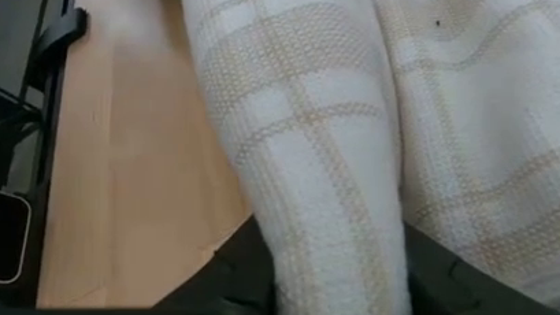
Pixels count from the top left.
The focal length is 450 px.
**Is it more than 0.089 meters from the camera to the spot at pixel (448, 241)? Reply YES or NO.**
YES

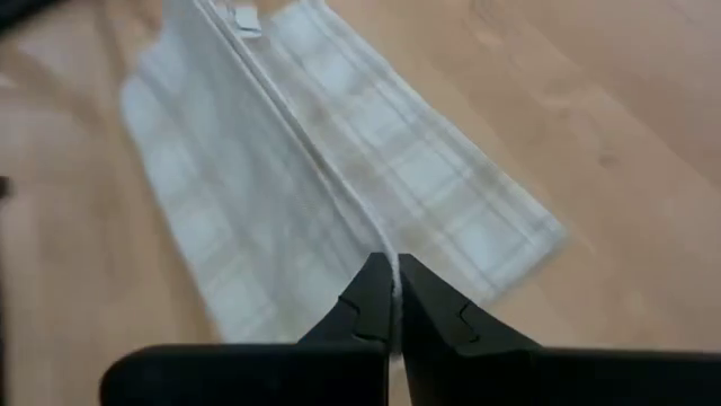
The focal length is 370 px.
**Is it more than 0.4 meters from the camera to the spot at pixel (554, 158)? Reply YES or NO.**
NO

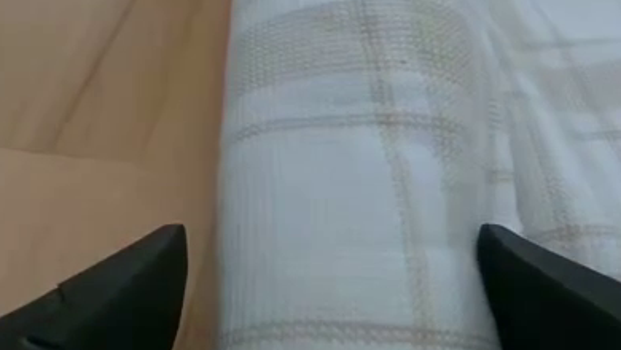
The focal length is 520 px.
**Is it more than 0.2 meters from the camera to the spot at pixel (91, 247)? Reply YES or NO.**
NO

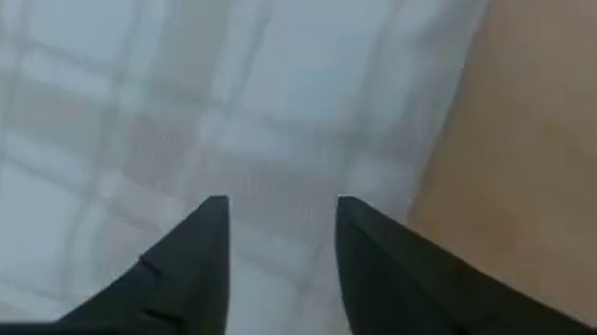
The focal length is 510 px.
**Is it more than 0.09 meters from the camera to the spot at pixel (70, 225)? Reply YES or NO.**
YES

